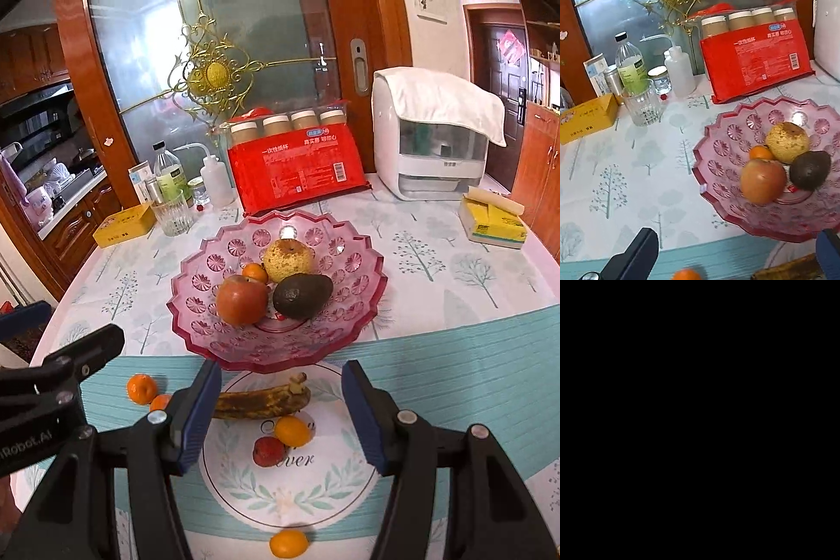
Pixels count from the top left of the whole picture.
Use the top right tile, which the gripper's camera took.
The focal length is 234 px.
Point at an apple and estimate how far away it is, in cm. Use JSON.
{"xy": [762, 180], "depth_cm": 31.0}
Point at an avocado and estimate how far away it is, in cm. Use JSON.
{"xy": [810, 169], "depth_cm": 32.5}
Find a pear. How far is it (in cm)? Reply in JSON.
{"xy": [789, 142], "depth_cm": 35.2}
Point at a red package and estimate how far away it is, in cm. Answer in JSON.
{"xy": [755, 64], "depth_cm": 49.6}
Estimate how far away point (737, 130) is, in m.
0.403
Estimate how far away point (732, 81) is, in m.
0.495
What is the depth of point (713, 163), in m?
0.353
